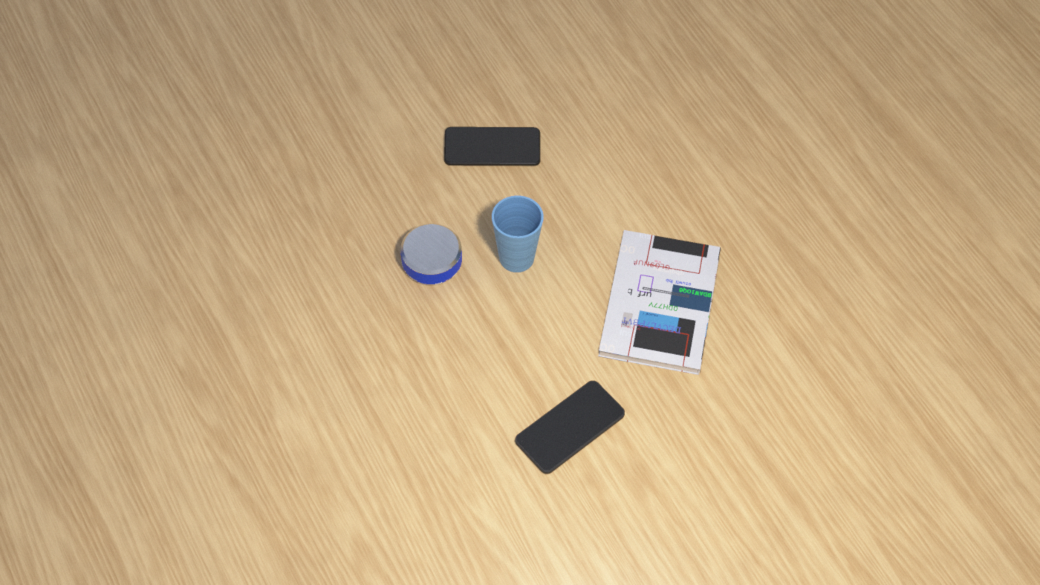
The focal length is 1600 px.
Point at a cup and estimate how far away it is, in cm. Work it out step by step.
Location: (517, 231)
Edges: (505, 268), (522, 196)
Span in pixels = sqrt((522 - 505)^2 + (268 - 196)^2) = 74 px
True span: about 10.4 cm
Distance from the camera = focal length * true span / span in pixels = 1600 * 10.4 / 74 = 224.9 cm
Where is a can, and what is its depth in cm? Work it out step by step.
Location: (431, 254)
Edges: (431, 223), (431, 284)
Span in pixels = 284 - 223 = 61 px
True span: about 8.9 cm
Distance from the camera = focal length * true span / span in pixels = 1600 * 8.9 / 61 = 233.4 cm
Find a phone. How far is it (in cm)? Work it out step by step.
Location: (569, 427)
Edges: (529, 457), (610, 395)
Span in pixels = sqrt((610 - 529)^2 + (457 - 395)^2) = 102 px
True span: about 14.1 cm
Distance from the camera = focal length * true span / span in pixels = 1600 * 14.1 / 102 = 221.2 cm
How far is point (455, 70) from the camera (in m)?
2.439
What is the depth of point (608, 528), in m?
2.041
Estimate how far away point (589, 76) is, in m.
2.437
